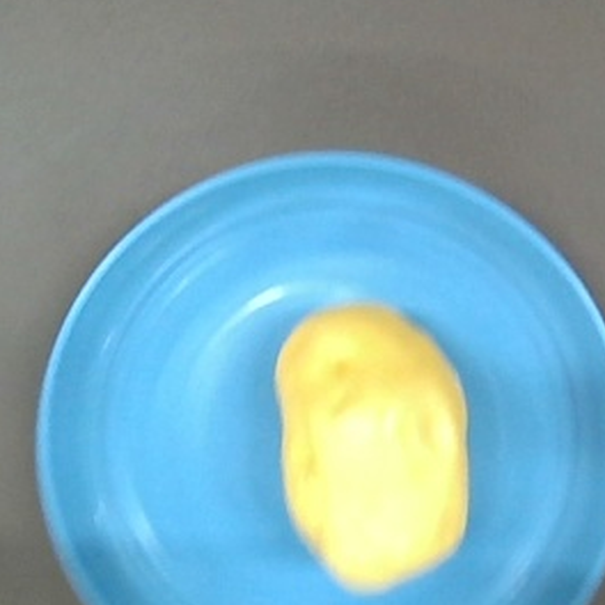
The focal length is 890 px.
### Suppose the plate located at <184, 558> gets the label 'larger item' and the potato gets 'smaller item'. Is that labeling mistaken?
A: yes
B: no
B

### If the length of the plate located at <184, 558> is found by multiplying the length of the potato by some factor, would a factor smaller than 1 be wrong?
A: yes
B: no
A

